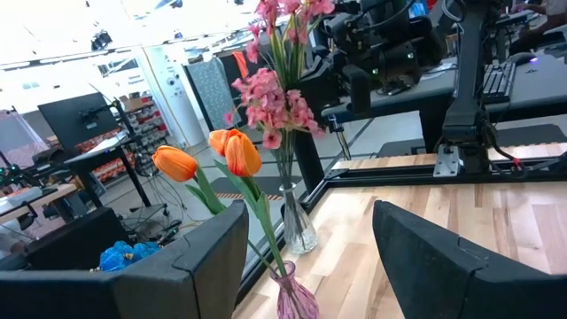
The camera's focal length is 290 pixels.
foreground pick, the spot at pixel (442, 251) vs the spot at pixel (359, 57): the spot at pixel (442, 251)
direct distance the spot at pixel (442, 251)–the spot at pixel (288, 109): 36.2 centimetres
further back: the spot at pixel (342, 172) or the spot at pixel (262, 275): the spot at pixel (342, 172)
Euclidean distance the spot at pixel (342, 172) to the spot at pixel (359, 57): 48.6 centimetres
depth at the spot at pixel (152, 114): 520.8 centimetres
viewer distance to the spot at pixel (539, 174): 56.8 centimetres
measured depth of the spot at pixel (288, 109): 41.4 centimetres
